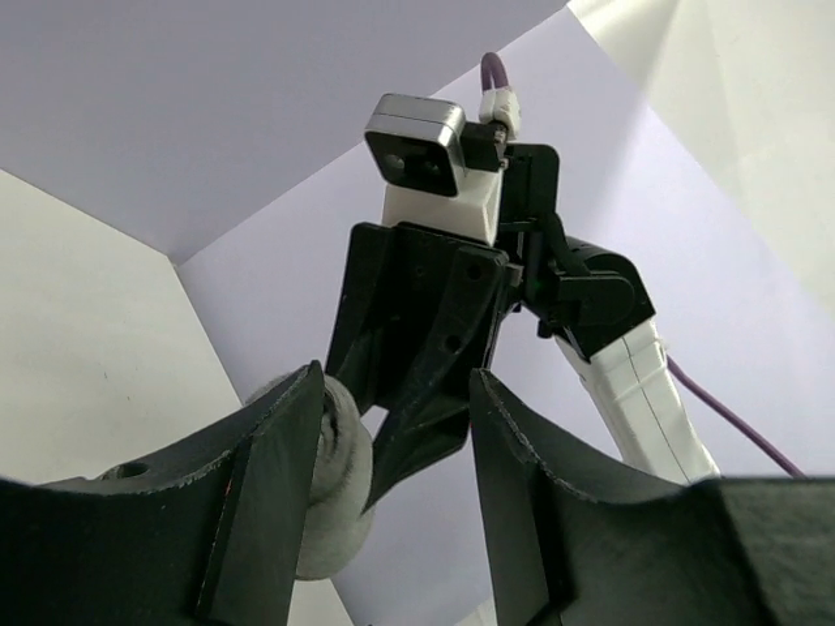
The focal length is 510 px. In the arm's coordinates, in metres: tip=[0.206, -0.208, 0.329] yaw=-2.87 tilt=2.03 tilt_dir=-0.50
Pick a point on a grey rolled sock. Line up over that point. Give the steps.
Grey rolled sock: at (334, 472)
Where the gripper would land: left of the image
Error right in the image ≈ 0.015 m
Error up in the image ≈ 0.012 m
Image right, in the arm's axes = (cos(yaw), sin(yaw)) = (cos(-2.87), sin(-2.87)) = (-0.963, -0.268)
Image up, in the arm's axes = (-sin(yaw), cos(yaw)) = (0.268, -0.963)
Move = error right × image right + error up × image up = 0.015 × (-0.963, -0.268) + 0.012 × (0.268, -0.963) = (-0.011, -0.016) m
Target = tip + move = (0.206, -0.208) + (-0.011, -0.016) = (0.195, -0.224) m
Distance to move = √((-0.011)² + (-0.016)²) = 0.019 m
Already lined up (within 0.02 m)? 0.019 < 0.02, so yes
